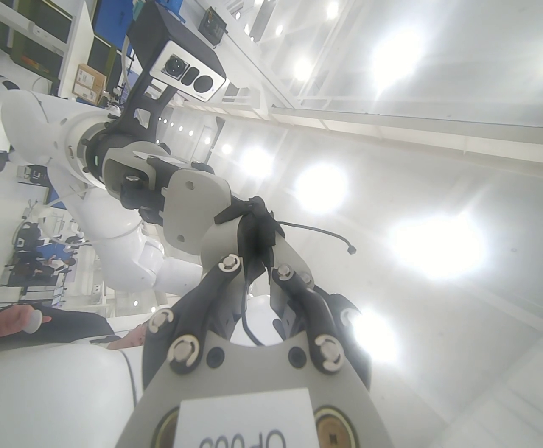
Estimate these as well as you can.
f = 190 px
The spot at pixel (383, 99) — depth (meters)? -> ~4.085 meters
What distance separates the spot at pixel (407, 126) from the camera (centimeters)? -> ~378.1 centimeters
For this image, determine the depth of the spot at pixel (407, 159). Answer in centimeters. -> ~400.7 centimeters
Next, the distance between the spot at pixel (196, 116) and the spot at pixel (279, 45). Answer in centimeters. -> ~326.1 centimeters
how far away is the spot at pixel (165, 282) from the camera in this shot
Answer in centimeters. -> ~44.0 centimeters
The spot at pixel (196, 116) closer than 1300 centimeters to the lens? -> yes
